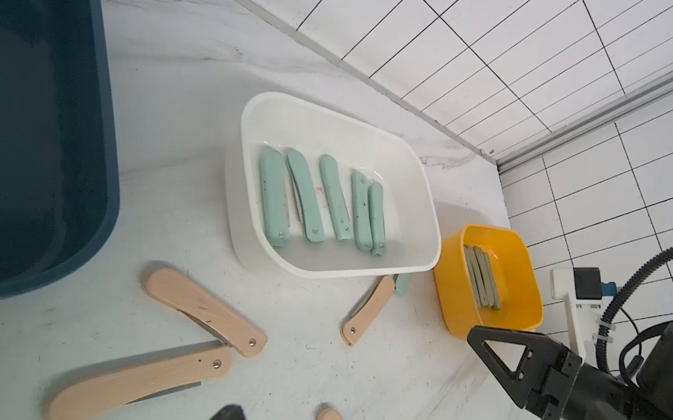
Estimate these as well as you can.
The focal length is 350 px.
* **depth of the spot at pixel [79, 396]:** 23 centimetres.
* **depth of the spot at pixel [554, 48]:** 53 centimetres.
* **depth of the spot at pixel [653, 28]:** 49 centimetres.
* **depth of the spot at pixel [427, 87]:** 61 centimetres.
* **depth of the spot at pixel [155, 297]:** 28 centimetres.
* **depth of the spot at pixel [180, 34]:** 37 centimetres.
